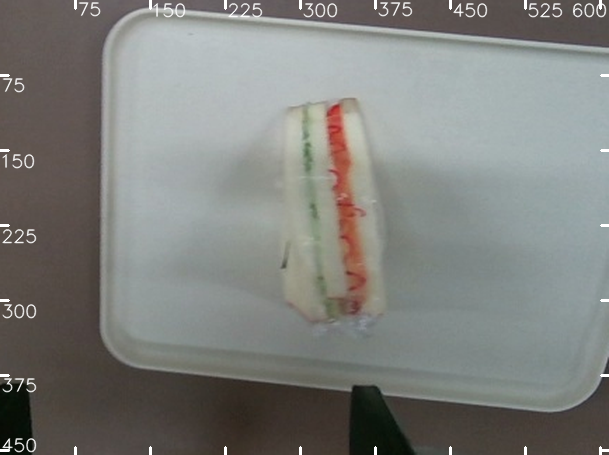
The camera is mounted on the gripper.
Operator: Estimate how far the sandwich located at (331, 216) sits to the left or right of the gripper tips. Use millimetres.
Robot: Right: 68 mm.
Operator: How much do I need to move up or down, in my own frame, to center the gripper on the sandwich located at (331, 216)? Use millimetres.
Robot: Up: 28 mm.
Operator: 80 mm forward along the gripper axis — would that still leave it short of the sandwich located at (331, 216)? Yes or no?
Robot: Yes.
